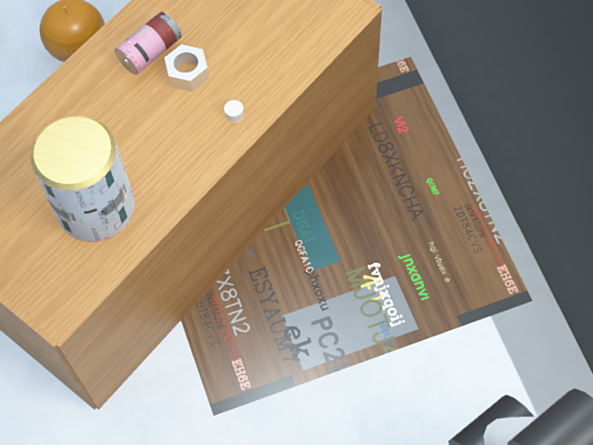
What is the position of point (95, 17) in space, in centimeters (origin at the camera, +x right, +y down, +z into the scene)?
(-23.6, -24.2, 132.1)

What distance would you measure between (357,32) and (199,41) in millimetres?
161

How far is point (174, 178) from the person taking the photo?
3.515 feet

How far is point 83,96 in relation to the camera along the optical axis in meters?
1.12

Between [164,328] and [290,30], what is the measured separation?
33.9 cm

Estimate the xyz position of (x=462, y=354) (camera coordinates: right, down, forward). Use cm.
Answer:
(17.6, 14.0, 118.5)

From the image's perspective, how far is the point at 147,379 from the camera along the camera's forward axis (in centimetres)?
118.3

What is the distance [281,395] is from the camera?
1.17m

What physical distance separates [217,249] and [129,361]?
14.7 centimetres

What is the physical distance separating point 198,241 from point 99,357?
149mm

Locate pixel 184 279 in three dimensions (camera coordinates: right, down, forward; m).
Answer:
(-0.114, 0.058, 1.149)

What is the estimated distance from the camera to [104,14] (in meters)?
1.40

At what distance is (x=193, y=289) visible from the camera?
118.6 cm

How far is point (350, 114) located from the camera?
4.150 ft

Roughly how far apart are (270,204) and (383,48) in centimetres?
114.6

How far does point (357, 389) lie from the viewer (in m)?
1.17

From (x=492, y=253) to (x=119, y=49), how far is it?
46.1cm

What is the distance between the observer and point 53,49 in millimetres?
1318
